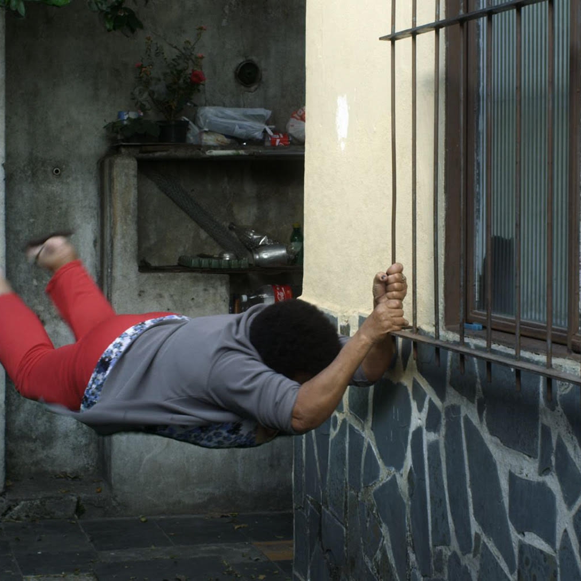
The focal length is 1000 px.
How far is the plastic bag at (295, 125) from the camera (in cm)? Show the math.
Edges: (303, 106), (303, 143)
Real size ≈ 27.0 cm
Size in the image = 143 − 106 = 37 px
Distance from the camera = focal length × real size / size in the image = 1000 × 27.0 / 37 = 729.7 cm
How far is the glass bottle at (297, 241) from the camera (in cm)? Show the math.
Edges: (296, 223), (296, 264)
Real size ≈ 31.1 cm
Size in the image = 264 − 223 = 41 px
Distance from the camera = focal length × real size / size in the image = 1000 × 31.1 / 41 = 758.5 cm
